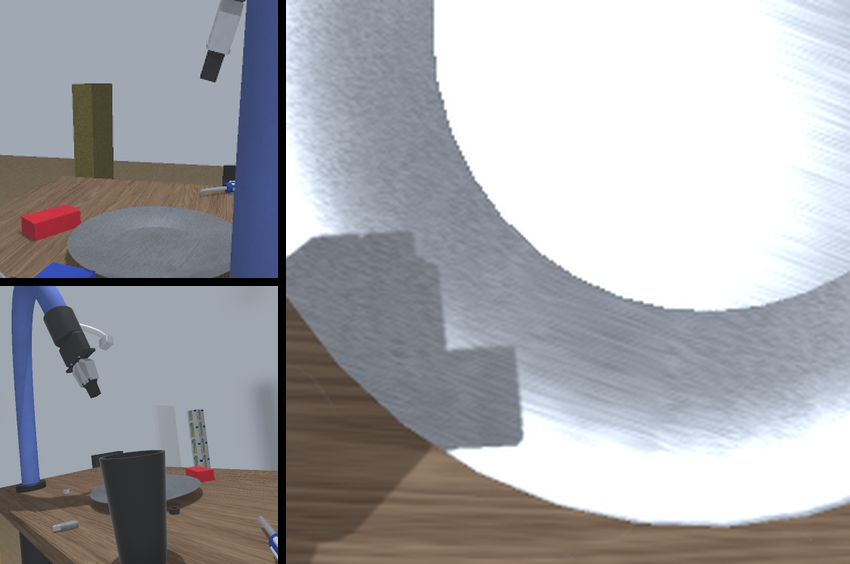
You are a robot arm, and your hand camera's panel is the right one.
<question>Can you tell how far the plate at column 705, row 44 is from the camera?</question>
<answer>36.4 cm or so.</answer>
<question>How far is the point at column 846, row 442 away from the point at column 683, row 537?</question>
<answer>Estimated: 5.1 cm.</answer>
<question>I need to know if the point at column 391, row 103 is closer than 60 cm to the camera. (yes/no)</question>
<answer>yes</answer>
<question>distance from camera to the point at column 846, row 442?</question>
<answer>Looks like 37.0 cm.</answer>
<question>Tell me the distance from the viewpoint to the point at column 452, row 226.</question>
<answer>The point at column 452, row 226 sits about 36.1 cm away.</answer>
<question>Work out how far the point at column 606, row 159 is from the camera's viewpoint.</question>
<answer>Depth: 36.6 cm.</answer>
<question>Measure how far the plate at column 705, row 44 and the point at column 452, row 226 are from each other.</question>
<answer>~7.7 cm</answer>
